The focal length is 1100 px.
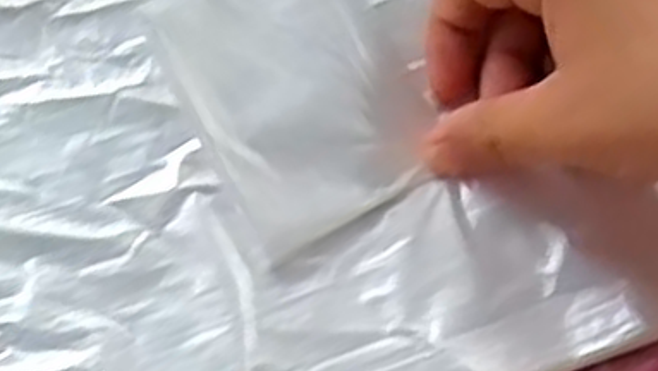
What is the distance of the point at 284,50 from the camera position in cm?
31.8

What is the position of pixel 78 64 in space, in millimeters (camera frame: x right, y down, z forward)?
(-74, -36, 320)

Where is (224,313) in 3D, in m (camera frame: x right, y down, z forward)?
(-0.029, 0.036, 0.307)

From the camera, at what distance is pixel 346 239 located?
317mm

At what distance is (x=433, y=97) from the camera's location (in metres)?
0.328

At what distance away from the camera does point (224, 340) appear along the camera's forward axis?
30.5cm

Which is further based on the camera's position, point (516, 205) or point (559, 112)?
point (516, 205)

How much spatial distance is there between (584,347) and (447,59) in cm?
9.0

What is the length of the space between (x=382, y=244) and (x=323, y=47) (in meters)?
0.060

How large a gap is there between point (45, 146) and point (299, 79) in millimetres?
76

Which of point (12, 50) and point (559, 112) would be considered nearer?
point (559, 112)

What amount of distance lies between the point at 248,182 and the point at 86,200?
0.047 metres

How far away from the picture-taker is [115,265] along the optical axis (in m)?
0.307

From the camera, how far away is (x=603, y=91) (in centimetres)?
27.5

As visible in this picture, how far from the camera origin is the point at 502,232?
32.3cm

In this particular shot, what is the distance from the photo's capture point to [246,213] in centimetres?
31.3

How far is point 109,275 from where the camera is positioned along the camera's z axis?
307 millimetres

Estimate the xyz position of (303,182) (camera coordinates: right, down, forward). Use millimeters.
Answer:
(-7, -1, 311)

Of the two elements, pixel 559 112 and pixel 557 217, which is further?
pixel 557 217

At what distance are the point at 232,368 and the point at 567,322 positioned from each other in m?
0.094

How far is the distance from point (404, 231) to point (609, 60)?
7.8 cm
